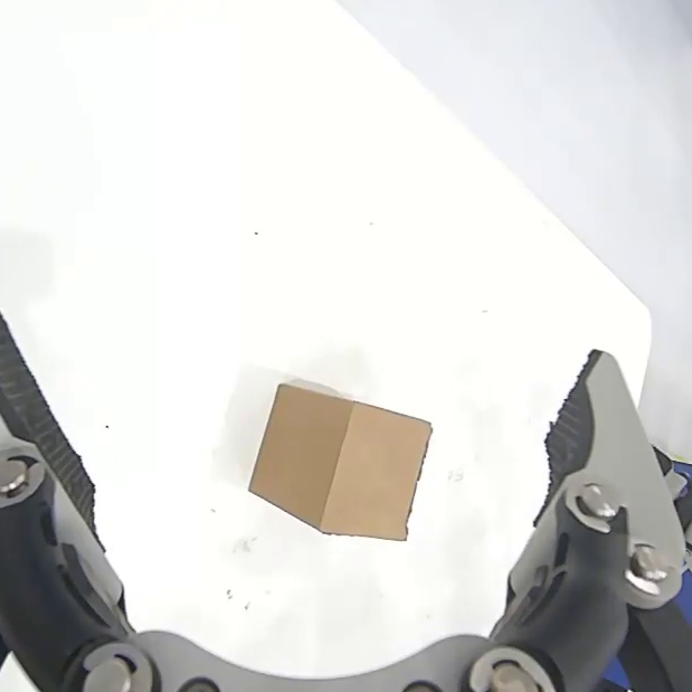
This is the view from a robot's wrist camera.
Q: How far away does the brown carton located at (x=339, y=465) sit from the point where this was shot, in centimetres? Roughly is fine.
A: 31 centimetres
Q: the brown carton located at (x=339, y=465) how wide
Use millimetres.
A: 107 millimetres
